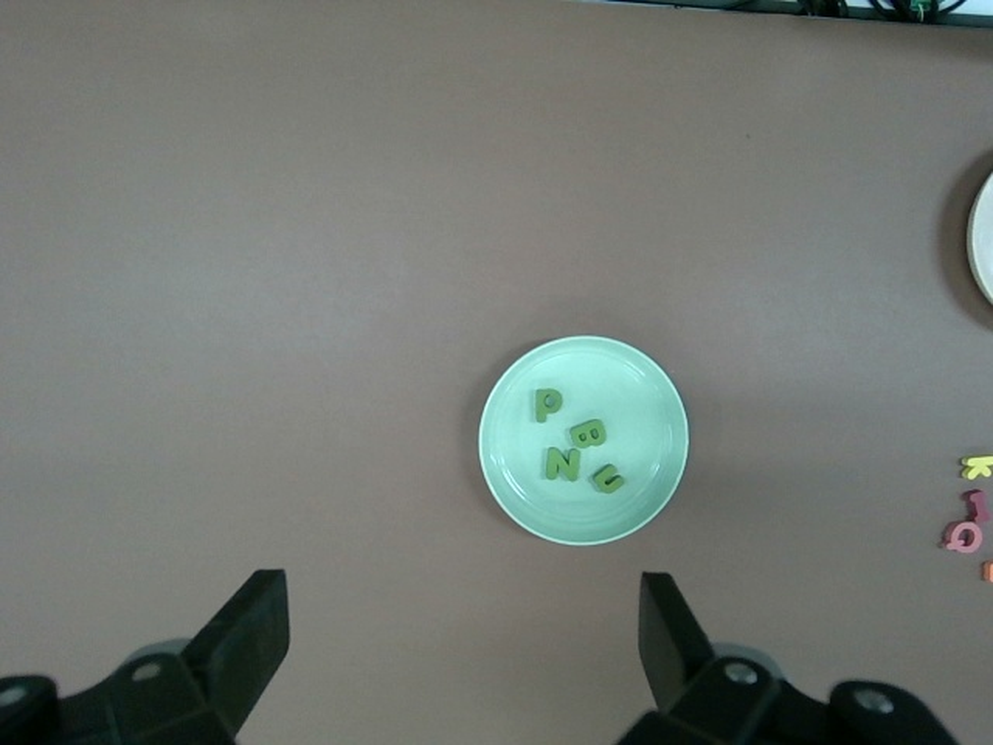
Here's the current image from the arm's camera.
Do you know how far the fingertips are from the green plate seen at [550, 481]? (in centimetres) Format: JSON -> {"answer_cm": 43.5}
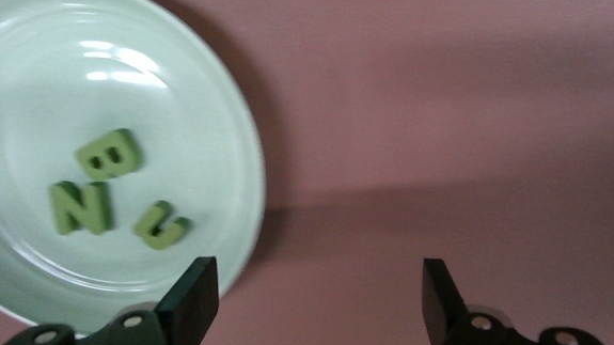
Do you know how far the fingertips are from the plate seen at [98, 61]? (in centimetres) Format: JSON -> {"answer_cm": 17.2}
